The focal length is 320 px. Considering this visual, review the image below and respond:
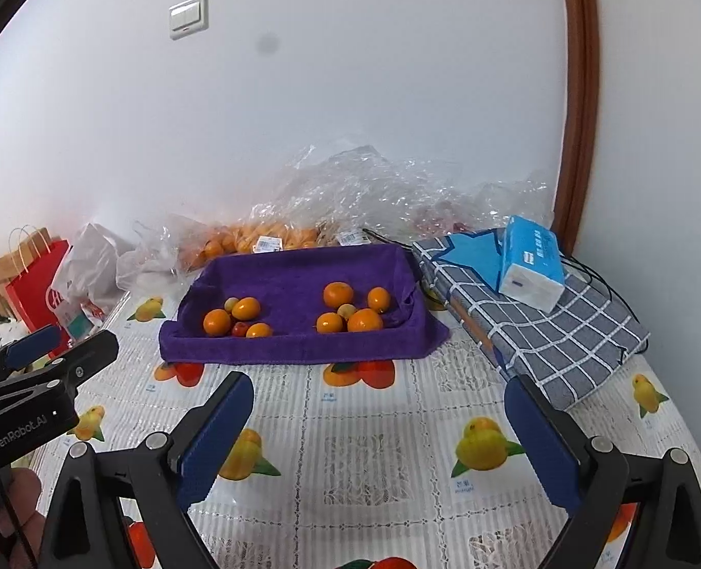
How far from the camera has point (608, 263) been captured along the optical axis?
499 mm

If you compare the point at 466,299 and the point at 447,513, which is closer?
the point at 447,513

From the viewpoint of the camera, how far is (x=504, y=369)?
12.39 inches

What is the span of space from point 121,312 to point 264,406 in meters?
0.384

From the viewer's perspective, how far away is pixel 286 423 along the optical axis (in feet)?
1.010

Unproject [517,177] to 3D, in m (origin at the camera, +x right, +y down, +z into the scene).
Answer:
(0.359, -0.237, 0.593)

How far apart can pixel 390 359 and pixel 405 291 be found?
0.314 feet

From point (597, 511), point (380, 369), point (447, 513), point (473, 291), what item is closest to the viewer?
point (597, 511)

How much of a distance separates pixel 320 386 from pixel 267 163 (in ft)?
1.521

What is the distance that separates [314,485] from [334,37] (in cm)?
67.6

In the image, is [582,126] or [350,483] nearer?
[350,483]

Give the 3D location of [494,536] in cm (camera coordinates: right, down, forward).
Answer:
(11.6, 21.5, 18.2)

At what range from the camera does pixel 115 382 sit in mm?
351

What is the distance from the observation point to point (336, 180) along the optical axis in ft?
1.954

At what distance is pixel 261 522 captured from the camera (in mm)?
215

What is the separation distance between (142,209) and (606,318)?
3.160ft

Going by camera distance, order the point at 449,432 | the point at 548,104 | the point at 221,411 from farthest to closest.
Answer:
the point at 548,104
the point at 449,432
the point at 221,411

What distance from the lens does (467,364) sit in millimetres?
349

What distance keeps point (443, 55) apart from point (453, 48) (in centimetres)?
2.7

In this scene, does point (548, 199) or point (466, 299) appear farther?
point (548, 199)

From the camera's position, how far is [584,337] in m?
0.328

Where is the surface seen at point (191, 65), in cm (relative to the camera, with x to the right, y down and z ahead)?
(-33.8, -44.3, 47.0)

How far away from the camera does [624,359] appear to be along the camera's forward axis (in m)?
0.277
